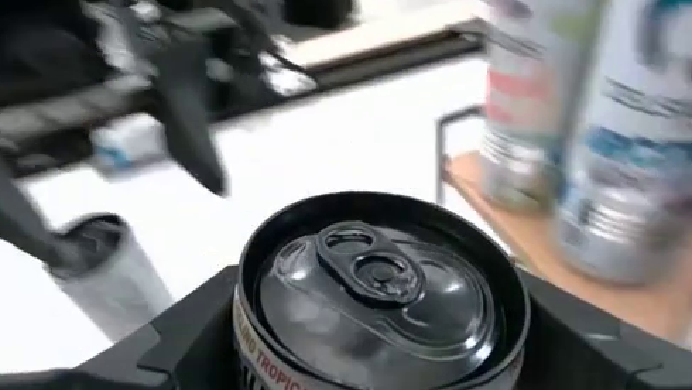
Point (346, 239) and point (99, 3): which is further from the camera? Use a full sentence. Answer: Of point (346, 239) and point (99, 3), the one with the larger depth is point (99, 3).
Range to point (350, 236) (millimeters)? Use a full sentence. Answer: The depth of point (350, 236) is 96 mm.
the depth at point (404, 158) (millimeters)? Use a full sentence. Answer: The distance between the lens and point (404, 158) is 547 mm.
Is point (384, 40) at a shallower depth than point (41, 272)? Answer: no
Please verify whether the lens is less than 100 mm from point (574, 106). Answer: no
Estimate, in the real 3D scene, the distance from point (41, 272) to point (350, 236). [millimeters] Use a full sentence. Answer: The distance from point (41, 272) to point (350, 236) is 514 mm.
